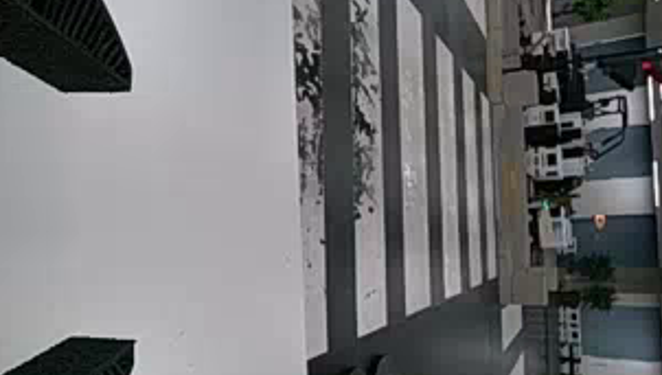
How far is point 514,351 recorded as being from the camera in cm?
698.9

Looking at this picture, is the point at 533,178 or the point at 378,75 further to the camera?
the point at 533,178

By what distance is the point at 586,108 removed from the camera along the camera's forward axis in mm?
9516

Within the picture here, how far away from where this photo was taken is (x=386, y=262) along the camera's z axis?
2.865m

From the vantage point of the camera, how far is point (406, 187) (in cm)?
327.0

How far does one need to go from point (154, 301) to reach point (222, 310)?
89 millimetres

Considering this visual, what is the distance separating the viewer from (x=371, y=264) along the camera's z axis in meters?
2.666

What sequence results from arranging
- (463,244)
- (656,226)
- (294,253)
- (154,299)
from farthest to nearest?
(656,226) → (463,244) → (294,253) → (154,299)

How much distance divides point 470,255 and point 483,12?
331.1 cm

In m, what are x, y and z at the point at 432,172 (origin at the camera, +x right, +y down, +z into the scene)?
(0.800, -0.117, 3.821)

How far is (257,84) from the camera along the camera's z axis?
560 mm

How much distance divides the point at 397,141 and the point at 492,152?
137.30 inches

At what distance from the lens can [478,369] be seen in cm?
490.2

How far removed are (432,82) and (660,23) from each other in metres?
9.398

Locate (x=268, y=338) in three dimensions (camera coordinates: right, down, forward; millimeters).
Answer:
(-72, 174, 537)

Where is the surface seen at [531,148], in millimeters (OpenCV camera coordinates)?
(3554, -692, 8678)

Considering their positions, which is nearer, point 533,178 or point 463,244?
point 463,244

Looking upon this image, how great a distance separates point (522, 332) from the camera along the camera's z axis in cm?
784.5

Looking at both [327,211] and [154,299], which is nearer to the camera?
[154,299]

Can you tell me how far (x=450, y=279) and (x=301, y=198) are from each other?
2.472 m

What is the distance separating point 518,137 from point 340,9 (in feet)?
18.508

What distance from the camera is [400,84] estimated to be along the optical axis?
328.0cm

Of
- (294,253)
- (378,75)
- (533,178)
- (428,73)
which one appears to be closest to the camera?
(294,253)
